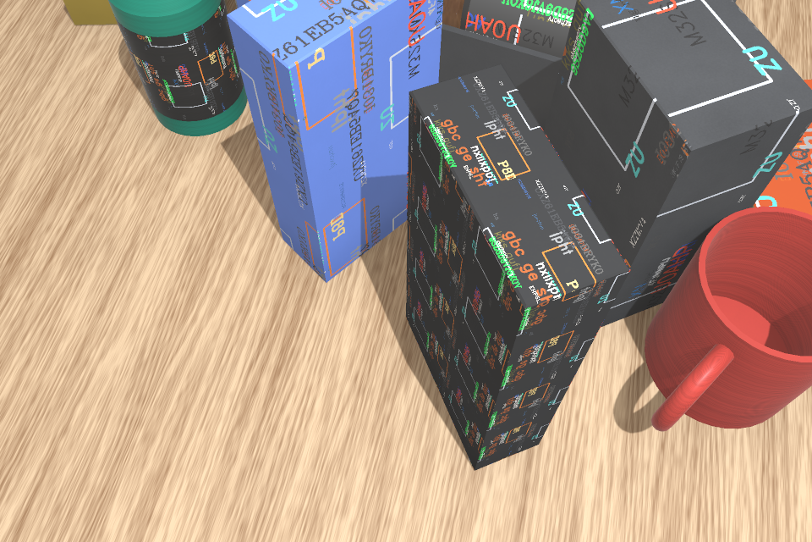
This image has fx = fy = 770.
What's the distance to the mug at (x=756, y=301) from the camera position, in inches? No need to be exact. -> Roughly 17 inches.
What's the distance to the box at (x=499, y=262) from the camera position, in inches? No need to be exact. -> Roughly 10 inches.
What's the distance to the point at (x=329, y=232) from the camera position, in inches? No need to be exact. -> Roughly 16 inches.
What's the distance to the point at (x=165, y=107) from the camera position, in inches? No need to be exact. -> Roughly 19 inches.
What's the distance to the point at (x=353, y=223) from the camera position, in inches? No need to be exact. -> Roughly 17 inches.
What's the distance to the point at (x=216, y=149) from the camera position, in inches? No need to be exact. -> Roughly 20 inches.
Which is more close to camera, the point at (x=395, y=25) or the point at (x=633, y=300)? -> The point at (x=395, y=25).
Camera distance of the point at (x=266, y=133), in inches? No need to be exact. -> Roughly 14 inches.
